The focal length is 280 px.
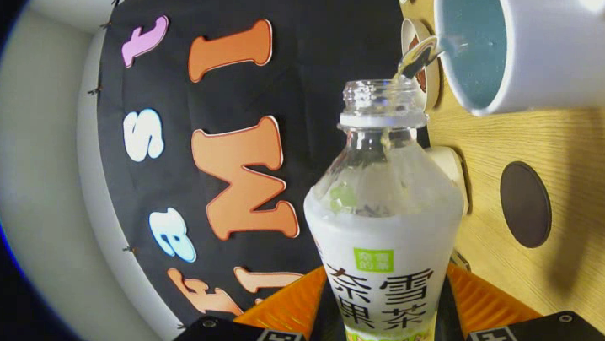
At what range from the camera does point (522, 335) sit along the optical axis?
0.050 m

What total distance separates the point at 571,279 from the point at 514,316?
145mm

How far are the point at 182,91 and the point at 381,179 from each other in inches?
34.03

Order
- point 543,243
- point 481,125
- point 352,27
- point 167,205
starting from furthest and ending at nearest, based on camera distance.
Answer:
point 167,205
point 352,27
point 481,125
point 543,243

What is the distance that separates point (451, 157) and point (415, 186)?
31.7cm

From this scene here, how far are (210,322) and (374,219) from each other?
7.7 cm

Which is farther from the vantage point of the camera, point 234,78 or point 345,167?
point 234,78

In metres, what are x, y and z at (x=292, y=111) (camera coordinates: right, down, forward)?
(-0.029, -0.166, 0.685)

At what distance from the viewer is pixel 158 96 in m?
0.830

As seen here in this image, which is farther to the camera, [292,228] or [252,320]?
[292,228]

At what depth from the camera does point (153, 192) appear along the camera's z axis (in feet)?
2.976

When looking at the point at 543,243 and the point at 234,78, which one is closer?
the point at 543,243

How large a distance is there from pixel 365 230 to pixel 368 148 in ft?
0.101

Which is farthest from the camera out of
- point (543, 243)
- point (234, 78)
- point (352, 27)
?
point (234, 78)

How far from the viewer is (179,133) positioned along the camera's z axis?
812mm

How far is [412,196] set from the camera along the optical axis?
82 millimetres

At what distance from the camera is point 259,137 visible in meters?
0.716

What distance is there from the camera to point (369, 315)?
0.332 ft

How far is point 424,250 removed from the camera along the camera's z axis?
0.082m

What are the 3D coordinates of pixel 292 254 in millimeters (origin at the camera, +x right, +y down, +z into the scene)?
(-40, 272, 763)

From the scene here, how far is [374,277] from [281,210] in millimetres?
655

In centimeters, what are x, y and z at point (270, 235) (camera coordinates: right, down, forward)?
(-10.0, 20.8, 77.0)

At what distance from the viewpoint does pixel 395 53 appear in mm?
596
